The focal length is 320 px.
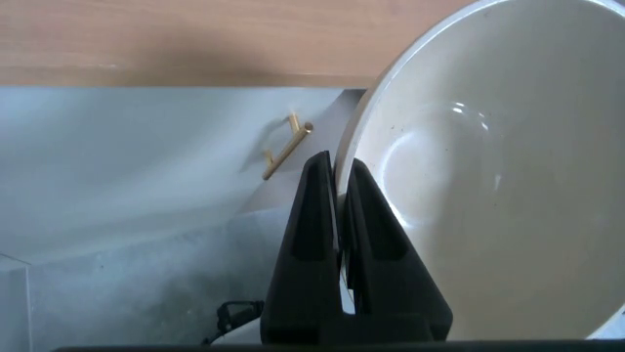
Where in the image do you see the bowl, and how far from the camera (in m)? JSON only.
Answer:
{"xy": [479, 176], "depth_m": 0.168}

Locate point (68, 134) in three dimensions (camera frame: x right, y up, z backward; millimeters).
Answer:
(-184, 35, -237)

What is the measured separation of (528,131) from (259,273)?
2.971ft

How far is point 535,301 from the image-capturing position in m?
0.154

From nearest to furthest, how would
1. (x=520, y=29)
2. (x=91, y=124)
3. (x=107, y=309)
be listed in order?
(x=520, y=29) < (x=91, y=124) < (x=107, y=309)

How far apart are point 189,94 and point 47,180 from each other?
0.588ft

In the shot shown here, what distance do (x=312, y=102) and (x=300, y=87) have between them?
0.061 m

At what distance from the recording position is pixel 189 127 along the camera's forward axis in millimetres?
294

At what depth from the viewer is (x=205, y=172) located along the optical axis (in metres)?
0.427

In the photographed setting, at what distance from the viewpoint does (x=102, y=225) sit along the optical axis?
1.628 ft

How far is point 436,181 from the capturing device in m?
0.168

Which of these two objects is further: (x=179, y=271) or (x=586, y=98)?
(x=179, y=271)

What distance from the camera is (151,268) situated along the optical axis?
836 mm

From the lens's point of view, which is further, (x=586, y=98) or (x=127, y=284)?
(x=127, y=284)

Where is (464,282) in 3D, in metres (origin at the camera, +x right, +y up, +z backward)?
(0.078, -0.052, -0.165)

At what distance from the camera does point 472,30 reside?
122 millimetres

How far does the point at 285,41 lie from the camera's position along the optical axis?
10.40 inches

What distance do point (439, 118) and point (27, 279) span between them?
3.029 ft
